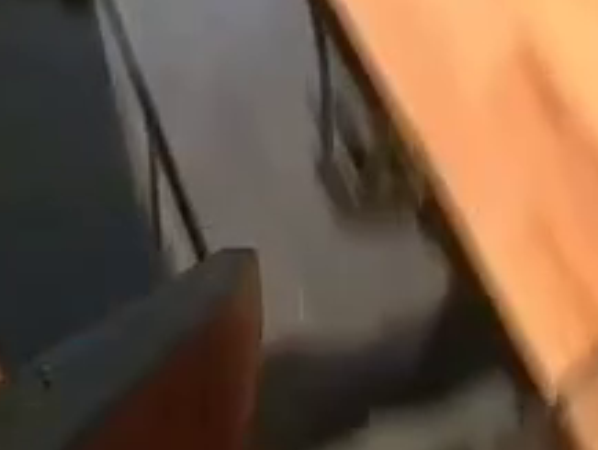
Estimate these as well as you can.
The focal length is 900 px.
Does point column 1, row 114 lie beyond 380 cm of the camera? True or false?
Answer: false
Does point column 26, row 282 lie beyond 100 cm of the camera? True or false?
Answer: true
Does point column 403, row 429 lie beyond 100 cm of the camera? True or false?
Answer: false
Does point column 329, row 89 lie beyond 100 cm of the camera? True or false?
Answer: false
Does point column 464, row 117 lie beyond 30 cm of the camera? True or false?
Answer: true
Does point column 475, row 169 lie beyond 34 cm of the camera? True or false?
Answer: true
